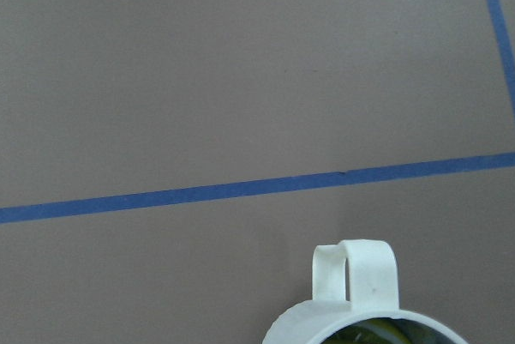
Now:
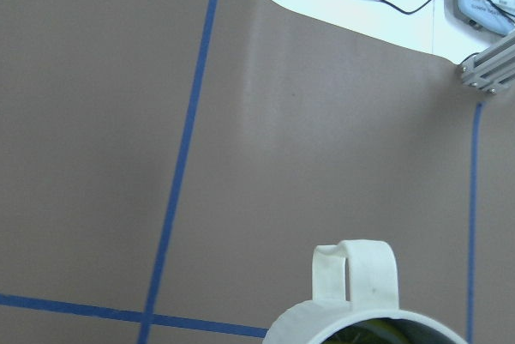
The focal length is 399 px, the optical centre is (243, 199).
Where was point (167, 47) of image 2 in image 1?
out of view
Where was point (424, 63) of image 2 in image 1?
out of view
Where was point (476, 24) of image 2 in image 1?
out of view
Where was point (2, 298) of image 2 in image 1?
[337, 178]
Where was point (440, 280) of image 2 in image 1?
out of view
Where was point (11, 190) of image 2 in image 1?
[290, 45]
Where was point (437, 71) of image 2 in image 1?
out of view
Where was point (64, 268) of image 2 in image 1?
[394, 121]
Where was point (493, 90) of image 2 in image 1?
out of view
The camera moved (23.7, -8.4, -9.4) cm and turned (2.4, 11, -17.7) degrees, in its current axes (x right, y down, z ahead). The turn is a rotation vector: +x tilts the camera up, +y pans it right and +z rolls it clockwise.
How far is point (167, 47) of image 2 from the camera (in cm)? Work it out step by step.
Match in image 1: out of view, so can't triangulate
Depth ≈ 46.4 cm
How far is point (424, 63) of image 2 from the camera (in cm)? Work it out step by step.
Match in image 1: out of view, so can't triangulate
Depth ≈ 56.2 cm
